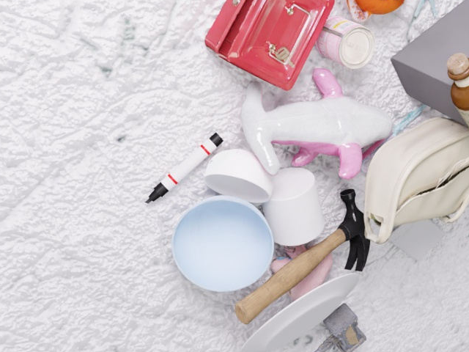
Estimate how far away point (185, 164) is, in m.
0.986
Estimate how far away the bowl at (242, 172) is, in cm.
100.4
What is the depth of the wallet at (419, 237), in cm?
128.8
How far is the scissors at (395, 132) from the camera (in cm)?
118.5
